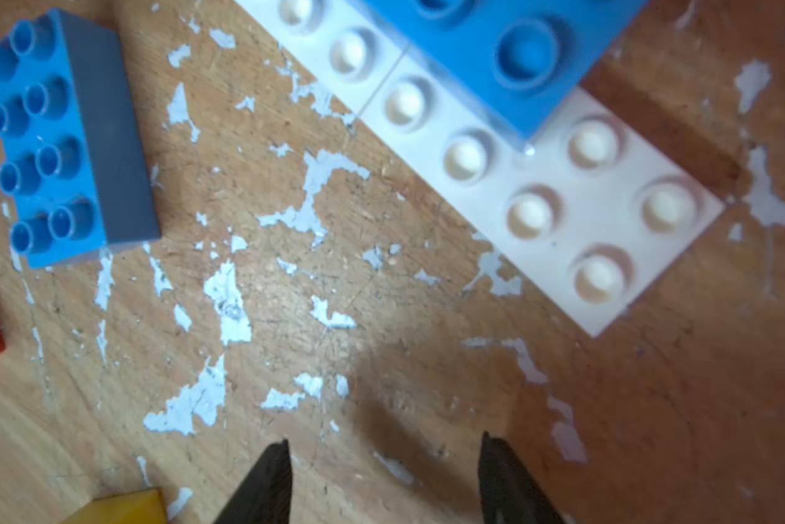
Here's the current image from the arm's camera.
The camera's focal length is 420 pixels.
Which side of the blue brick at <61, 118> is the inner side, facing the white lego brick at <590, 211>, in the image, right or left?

right

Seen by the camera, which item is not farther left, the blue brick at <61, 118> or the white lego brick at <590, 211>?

the white lego brick

